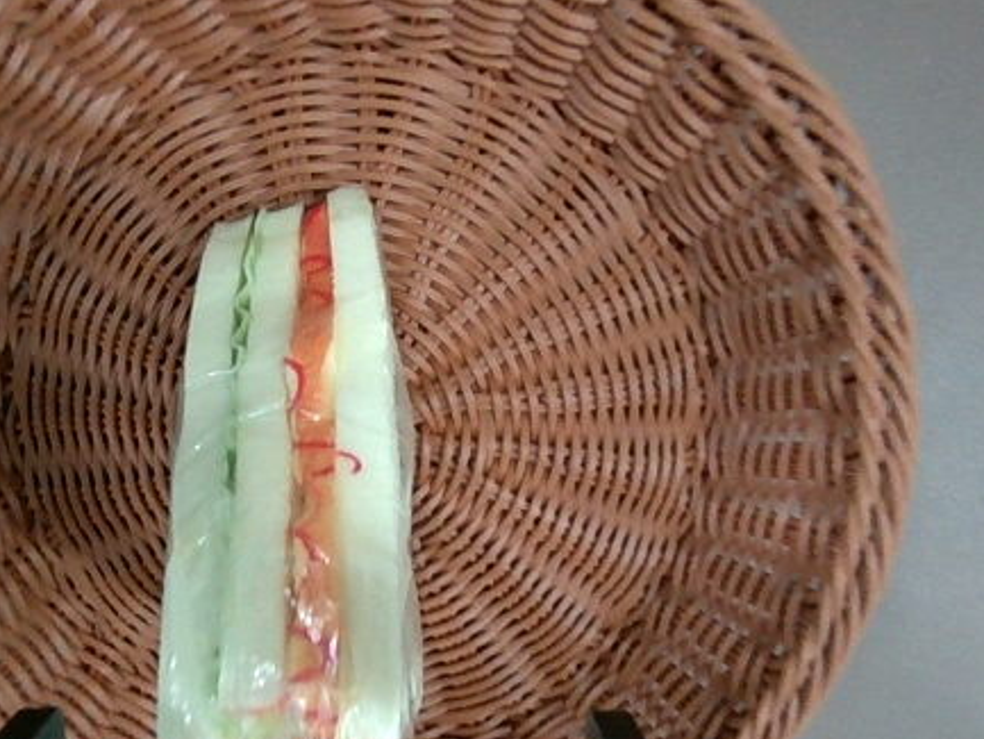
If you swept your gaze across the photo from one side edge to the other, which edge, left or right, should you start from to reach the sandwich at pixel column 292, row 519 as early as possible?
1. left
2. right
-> 1. left
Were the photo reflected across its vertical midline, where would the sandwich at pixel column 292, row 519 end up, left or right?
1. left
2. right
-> 2. right
